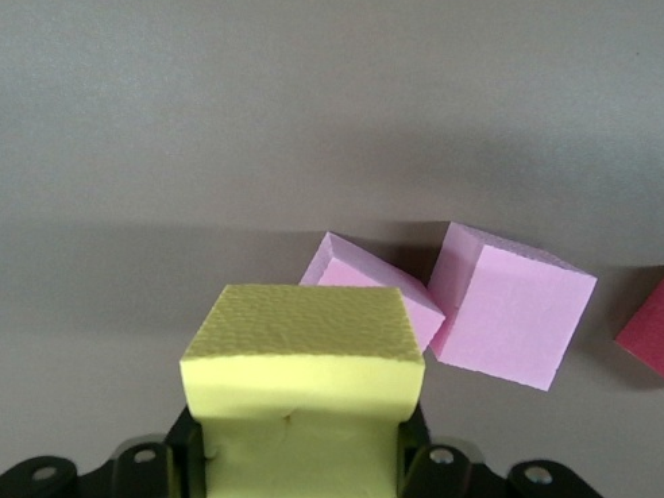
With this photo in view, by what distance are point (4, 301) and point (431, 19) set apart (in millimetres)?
289

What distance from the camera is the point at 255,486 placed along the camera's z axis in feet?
0.449

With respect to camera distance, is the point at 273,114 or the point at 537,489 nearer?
the point at 537,489

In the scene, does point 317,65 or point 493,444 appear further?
point 493,444

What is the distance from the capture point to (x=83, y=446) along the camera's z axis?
32.9 centimetres

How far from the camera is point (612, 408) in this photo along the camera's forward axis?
0.337m

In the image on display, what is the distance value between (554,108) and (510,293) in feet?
0.374

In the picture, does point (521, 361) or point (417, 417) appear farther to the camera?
point (521, 361)

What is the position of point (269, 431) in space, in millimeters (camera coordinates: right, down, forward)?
(-16, 46, 134)

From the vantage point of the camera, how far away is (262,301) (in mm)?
165

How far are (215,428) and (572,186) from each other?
0.823 ft

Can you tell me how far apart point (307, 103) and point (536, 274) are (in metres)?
0.148

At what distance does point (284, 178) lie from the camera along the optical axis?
0.293 metres

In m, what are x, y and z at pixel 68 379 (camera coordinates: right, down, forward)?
(-0.159, 0.079, 0.317)

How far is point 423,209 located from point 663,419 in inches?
8.49

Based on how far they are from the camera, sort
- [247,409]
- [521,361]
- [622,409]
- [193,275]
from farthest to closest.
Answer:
[622,409]
[193,275]
[521,361]
[247,409]

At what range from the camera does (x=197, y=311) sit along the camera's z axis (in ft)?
1.016

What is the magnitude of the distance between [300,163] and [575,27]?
168 millimetres

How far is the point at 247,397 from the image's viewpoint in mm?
131

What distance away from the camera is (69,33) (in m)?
0.270

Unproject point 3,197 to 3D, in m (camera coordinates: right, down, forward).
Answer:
(-0.182, -0.029, 0.290)

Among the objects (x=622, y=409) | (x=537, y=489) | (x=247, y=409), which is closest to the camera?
(x=537, y=489)

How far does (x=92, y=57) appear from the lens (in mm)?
273
